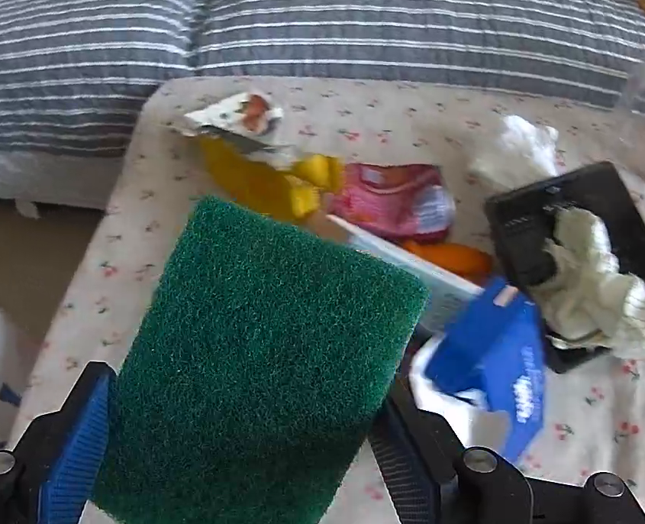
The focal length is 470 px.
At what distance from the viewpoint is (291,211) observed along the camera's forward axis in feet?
0.894

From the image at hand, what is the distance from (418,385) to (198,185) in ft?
0.797

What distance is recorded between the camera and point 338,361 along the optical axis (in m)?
0.099

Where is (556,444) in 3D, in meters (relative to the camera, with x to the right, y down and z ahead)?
(0.141, 0.105, 0.238)

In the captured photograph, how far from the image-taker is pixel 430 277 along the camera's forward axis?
0.799 ft

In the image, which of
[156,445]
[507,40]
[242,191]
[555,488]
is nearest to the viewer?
[555,488]

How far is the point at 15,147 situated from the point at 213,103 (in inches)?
14.46

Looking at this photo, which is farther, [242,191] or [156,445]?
[242,191]

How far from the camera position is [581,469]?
22.7 cm

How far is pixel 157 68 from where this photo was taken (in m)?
0.448

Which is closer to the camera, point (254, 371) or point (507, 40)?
point (254, 371)

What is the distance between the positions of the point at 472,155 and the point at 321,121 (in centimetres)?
13.0

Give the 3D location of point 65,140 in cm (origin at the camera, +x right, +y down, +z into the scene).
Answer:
(-33.3, -16.0, 53.6)

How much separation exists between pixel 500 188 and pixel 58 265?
2.218 feet

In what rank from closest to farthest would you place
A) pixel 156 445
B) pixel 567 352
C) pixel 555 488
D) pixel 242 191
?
pixel 555 488 → pixel 156 445 → pixel 567 352 → pixel 242 191

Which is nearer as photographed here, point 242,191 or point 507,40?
point 242,191

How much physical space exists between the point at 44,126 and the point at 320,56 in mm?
369

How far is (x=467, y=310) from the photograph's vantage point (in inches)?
8.13

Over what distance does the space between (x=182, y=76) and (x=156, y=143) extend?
0.113 m

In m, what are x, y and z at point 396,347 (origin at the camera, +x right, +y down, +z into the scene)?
(0.016, 0.018, 0.099)

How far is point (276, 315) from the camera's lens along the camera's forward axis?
101mm

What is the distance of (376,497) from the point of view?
0.744 feet

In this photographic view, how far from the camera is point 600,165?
0.283 metres
